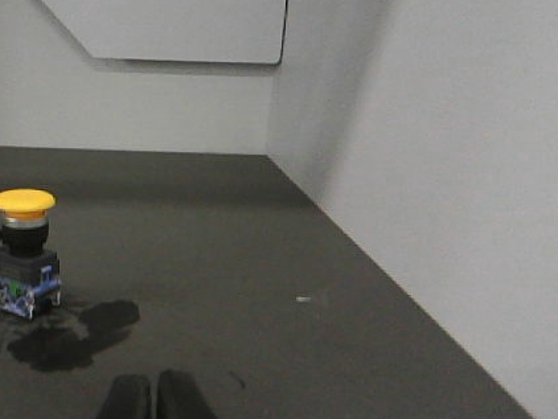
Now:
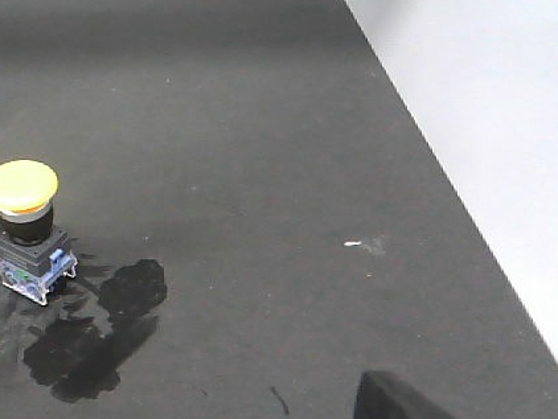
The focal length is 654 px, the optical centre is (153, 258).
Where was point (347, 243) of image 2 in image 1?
[298, 299]
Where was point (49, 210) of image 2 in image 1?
[45, 225]
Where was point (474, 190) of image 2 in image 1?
[404, 269]
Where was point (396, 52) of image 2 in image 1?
[337, 199]
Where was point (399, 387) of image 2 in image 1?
on the gripper
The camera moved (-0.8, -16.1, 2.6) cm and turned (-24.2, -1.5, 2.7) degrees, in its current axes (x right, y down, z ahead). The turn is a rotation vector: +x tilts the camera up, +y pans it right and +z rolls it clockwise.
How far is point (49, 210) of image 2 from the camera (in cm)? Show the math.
Same point in image 1: (45, 225)
Lens distortion: small
Corrected for the turn = (45, 225) rotated by (24.2, 1.5, -2.7) degrees = (42, -70)
Parallax in y = -70 - 210 = -280 px
Pixels from centre = -70 - 258 = -328 px
Depth = (focal length × move down - pixels from centre × move ahead) / parallax = (654 × (-16.1) - (-328) × 2.6) / (-280) = (-10529.4 - (-852.8)) / (-280) = -9676.6 / (-280) = 34.6 cm
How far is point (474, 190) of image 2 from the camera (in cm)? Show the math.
Same point in image 1: (404, 269)
Lens distortion: small
Corrected for the turn = (404, 269) rotated by (24.2, 1.5, -2.7) degrees = (442, -39)
Parallax in y = -39 - 190 = -229 px
Pixels from centre = -39 - 258 = -297 px
Depth = (focal length × move down - pixels from centre × move ahead) / parallax = (654 × (-16.1) - (-297) × 2.6) / (-229) = (-10529.4 - (-772.2)) / (-229) = -9757.2 / (-229) = 42.6 cm
